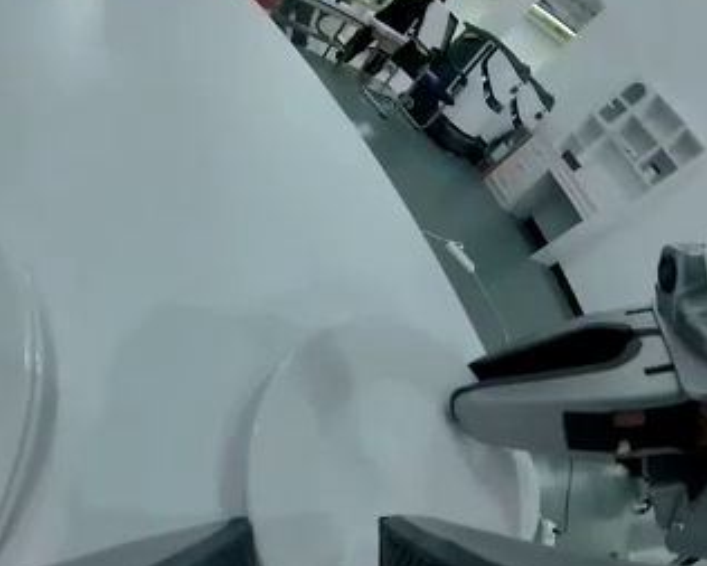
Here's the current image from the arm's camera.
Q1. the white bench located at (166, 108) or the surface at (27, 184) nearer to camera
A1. The surface at (27, 184) is closer.

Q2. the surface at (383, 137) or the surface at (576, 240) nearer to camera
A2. The surface at (383, 137) is closer.

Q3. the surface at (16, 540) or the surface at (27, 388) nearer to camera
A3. The surface at (16, 540) is closer.

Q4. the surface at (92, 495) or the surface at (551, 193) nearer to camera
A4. The surface at (92, 495) is closer.

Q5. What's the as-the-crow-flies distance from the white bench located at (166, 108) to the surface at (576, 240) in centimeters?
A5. The distance is about 344.7 centimeters.

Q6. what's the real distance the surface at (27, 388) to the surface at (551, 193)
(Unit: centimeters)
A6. Roughly 377.9 centimeters in a straight line.

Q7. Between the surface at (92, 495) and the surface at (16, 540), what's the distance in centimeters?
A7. I get 2.7 centimeters.

